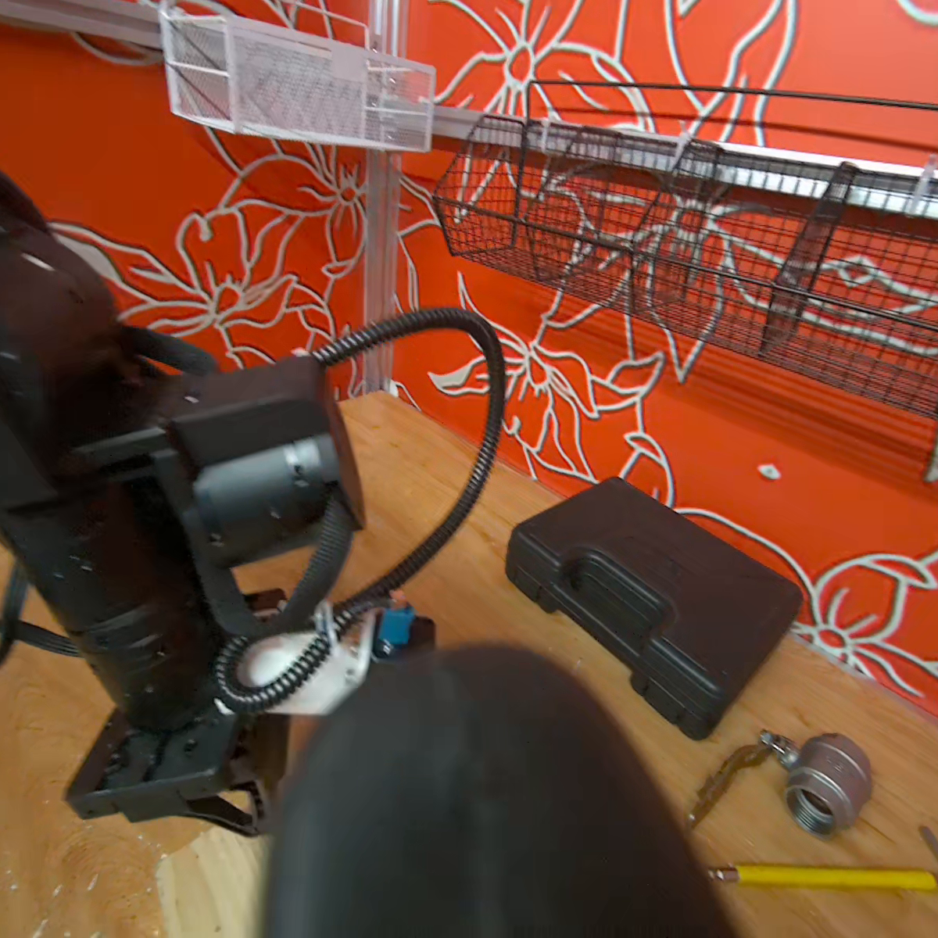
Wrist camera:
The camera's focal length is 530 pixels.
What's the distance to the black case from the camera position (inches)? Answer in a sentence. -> The black case sits about 18.6 inches away.
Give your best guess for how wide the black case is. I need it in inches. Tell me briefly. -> Around 9.1 inches across.
